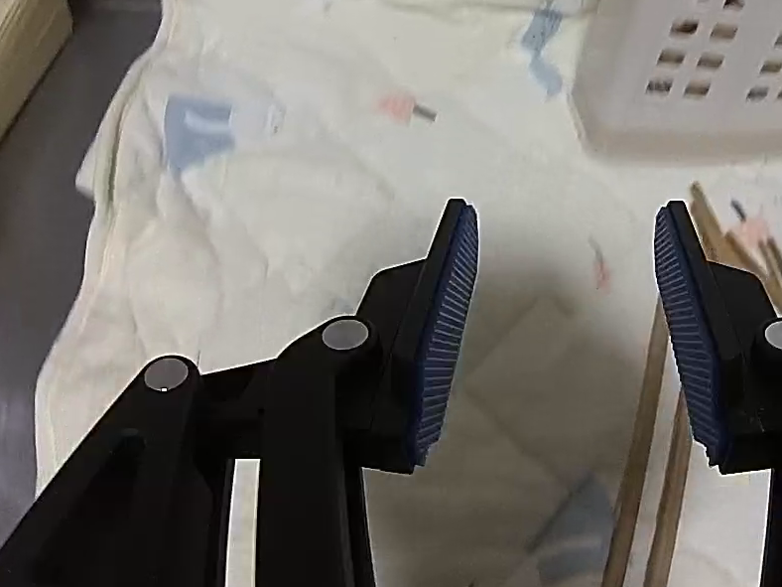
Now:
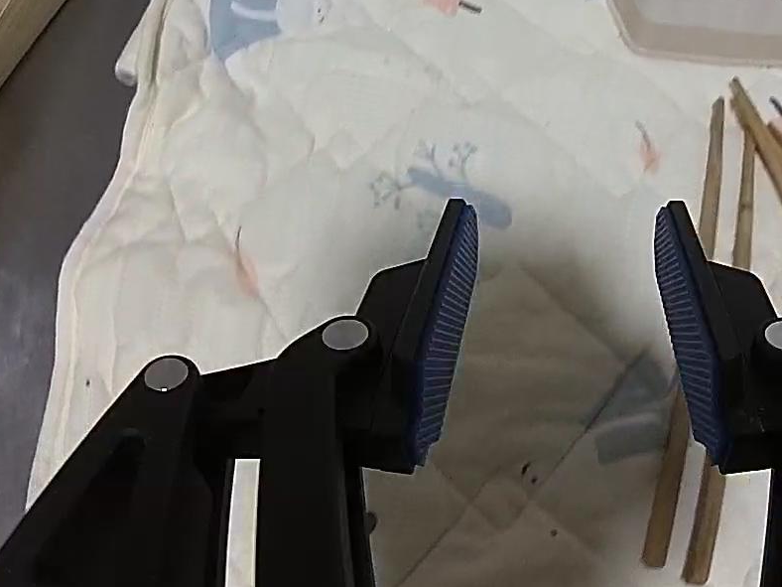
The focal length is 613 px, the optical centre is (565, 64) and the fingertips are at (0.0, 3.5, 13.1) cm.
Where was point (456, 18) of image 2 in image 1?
[410, 126]
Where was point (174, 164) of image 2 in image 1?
[134, 286]
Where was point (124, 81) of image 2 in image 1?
[84, 196]
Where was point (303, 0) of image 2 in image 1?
[257, 110]
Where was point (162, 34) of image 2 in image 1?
[118, 147]
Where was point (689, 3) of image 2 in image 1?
[647, 110]
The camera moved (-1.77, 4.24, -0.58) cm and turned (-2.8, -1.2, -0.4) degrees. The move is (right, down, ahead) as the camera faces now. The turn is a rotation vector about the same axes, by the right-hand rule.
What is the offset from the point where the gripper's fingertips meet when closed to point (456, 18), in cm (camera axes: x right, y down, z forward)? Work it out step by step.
Same point in image 1: (410, 126)
Lens distortion: small
Without the rotation = (410, 126) rotated by (2.8, 1.2, 0.4) degrees = (424, 95)
Disparity in y = 95 - 18 = 77 px
Pixels from centre = 95 - 64 = 31 px
Depth = (focal length · move down - pixels from centre · move ahead) / disparity = (613 · 4.24 - 31 · (-0.58)) / 77 = (2599.12 - (-17.98)) / 77 = 2617.1 / 77 = 34.0 cm
Right of the camera = (x - centre x) · depth / focal length = (456 - 565) · 34.0 / 613 = -6.0 cm
Down from the camera = (y - centre y) · depth / focal length = (18 - 64) · 34.0 / 613 = -2.6 cm
Offset = (right, down, depth) - fingertips = (-6.0, -2.6, 34.0) - (0.0, 3.5, 13.1) = (-6.0, -6.1, 20.9) cm
Between the fingers? no
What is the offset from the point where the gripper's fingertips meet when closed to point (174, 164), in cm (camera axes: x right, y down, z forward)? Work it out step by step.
Same point in image 1: (134, 286)
Lens distortion: too large to triangulate
Depth by eye ≈ 21.7 cm
Right of the camera ≈ -16.5 cm
Down from the camera ≈ 4.2 cm
Offset = (right, down, depth) - fingertips = (-16.5, 4.2, 21.7) - (0.0, 3.5, 13.1) = (-16.5, 0.7, 8.6) cm
Between the fingers? no
